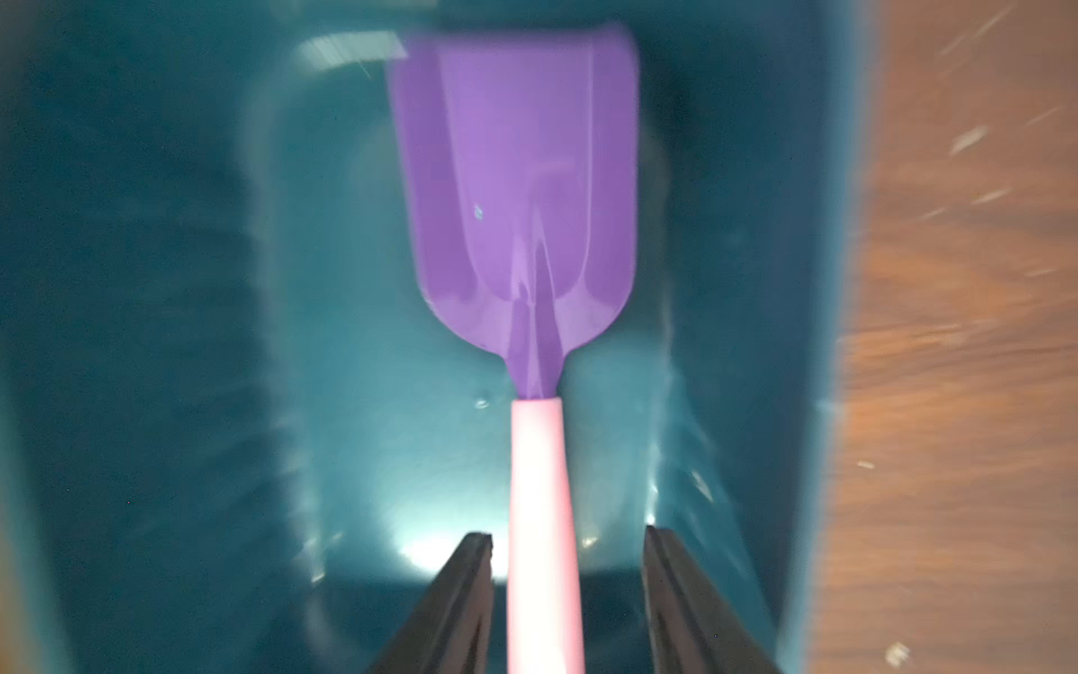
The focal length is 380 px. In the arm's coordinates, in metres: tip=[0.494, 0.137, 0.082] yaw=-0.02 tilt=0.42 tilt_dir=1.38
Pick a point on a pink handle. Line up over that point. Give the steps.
Pink handle: pixel (540, 506)
Going straight down, the gripper lands at: (548, 510)
Offset right in the image ≈ -0.002 m
Offset up in the image ≈ 0.001 m
Image right, in the arm's axes = (cos(yaw), sin(yaw)) = (cos(-0.02), sin(-0.02)) = (1.000, -0.020)
Image up, in the arm's axes = (-sin(yaw), cos(yaw)) = (0.020, 1.000)
Move = offset right · image right + offset up · image up = -0.002 · (1.000, -0.020) + 0.001 · (0.020, 1.000) = (-0.002, 0.001) m
Goal = tip + move = (0.494, 0.137) + (-0.002, 0.001) = (0.492, 0.138) m
Length of the move = √((-0.002)² + 0.001²) = 0.002 m
Lined up before the move (within 0.02 m)? 0.002 < 0.02, so yes
